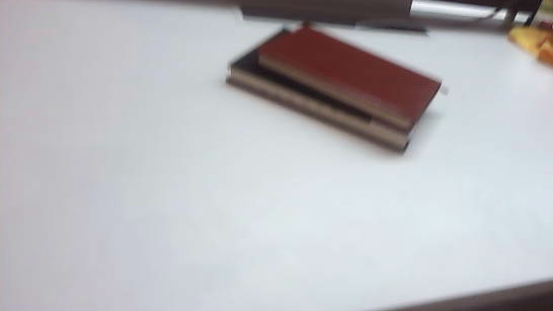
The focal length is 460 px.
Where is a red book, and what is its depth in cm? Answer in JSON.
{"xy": [348, 74], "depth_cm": 58.5}
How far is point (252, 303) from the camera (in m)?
0.345
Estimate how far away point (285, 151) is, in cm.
50.3
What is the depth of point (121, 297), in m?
0.325
